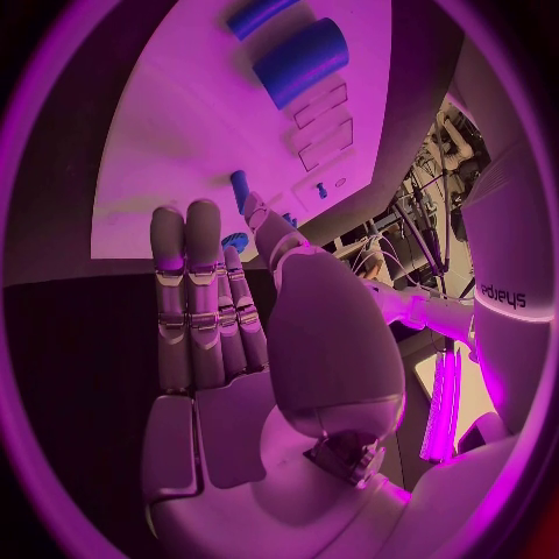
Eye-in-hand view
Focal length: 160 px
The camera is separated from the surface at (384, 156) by 22.9 cm.
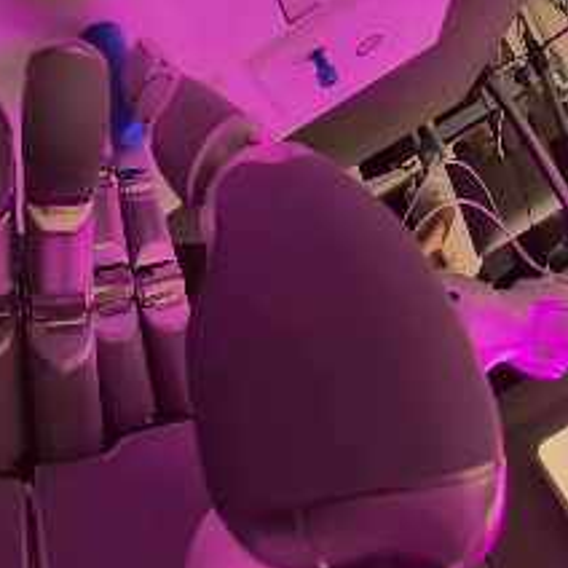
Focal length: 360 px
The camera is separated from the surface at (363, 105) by 39.7 cm.
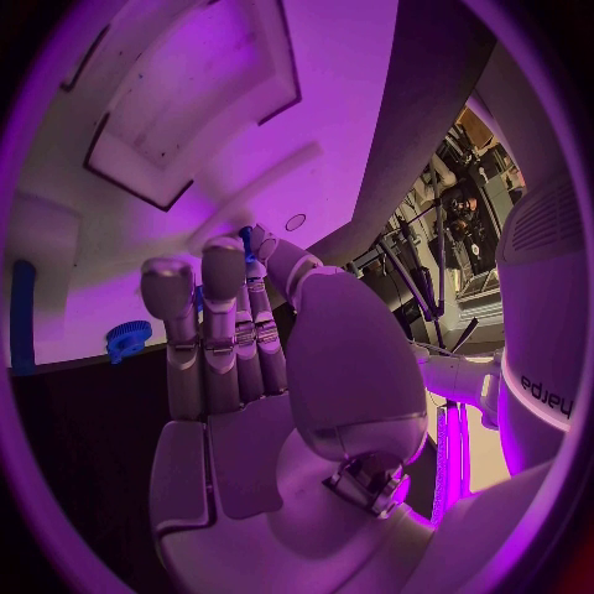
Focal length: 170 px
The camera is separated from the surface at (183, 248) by 10.8 cm.
